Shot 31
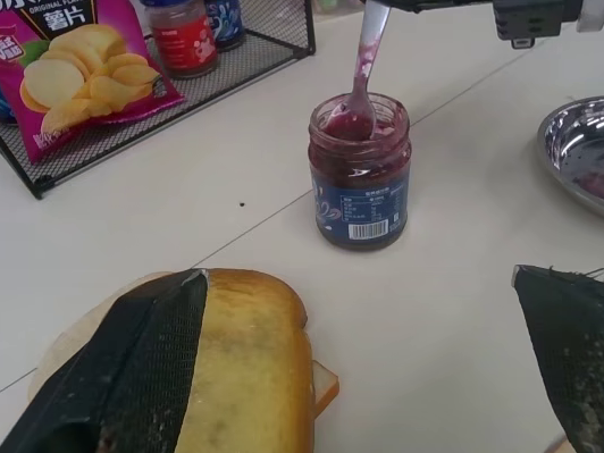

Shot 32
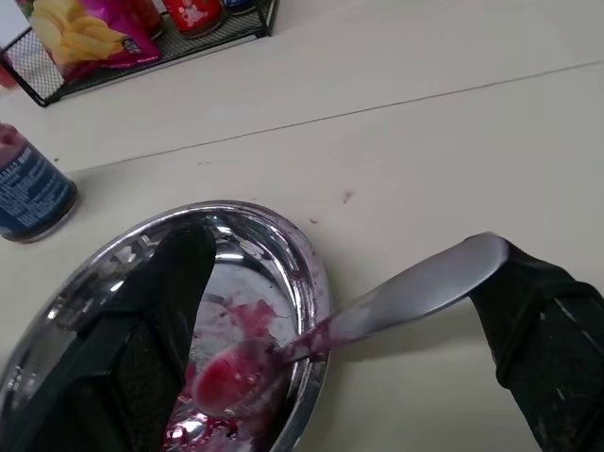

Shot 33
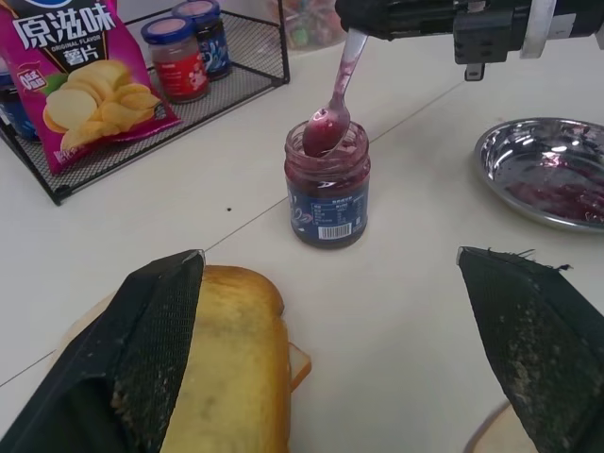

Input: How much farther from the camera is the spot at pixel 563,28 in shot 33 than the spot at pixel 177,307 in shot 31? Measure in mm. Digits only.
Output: 108
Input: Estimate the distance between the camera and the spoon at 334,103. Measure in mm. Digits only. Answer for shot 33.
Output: 227
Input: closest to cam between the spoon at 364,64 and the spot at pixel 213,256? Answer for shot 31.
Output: spoon at 364,64
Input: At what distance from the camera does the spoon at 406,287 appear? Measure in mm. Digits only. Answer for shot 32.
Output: 95
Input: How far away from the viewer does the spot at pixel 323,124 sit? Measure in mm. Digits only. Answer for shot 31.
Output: 239
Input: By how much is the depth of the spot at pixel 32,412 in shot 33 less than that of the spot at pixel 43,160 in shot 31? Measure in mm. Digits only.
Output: 336
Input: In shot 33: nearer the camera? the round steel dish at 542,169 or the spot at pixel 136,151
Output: round steel dish at 542,169
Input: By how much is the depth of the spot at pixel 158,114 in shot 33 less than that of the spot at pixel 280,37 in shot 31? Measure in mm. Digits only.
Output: 119
